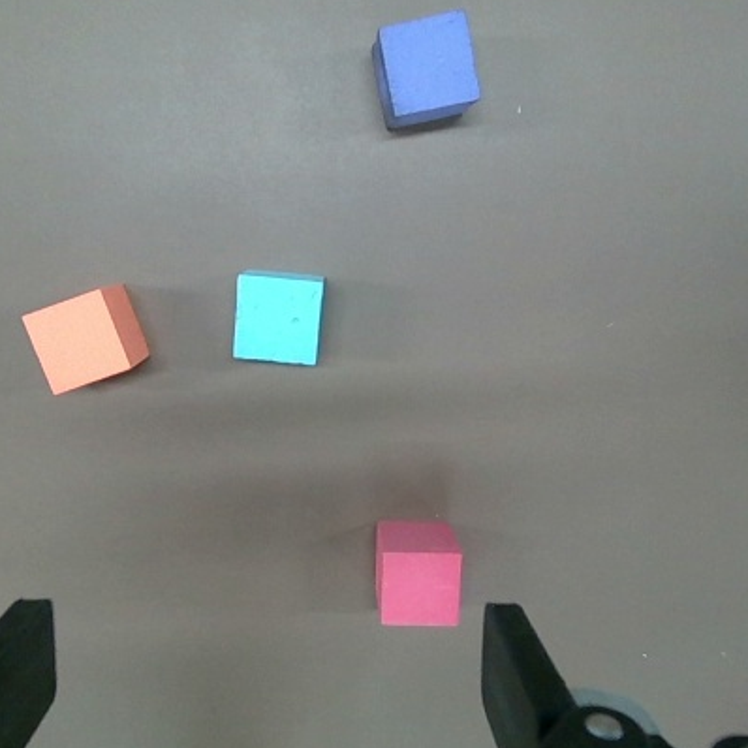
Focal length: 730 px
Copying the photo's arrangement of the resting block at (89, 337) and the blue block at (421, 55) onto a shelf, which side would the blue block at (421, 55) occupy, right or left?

right

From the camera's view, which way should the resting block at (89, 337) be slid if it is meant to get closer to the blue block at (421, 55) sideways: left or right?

right

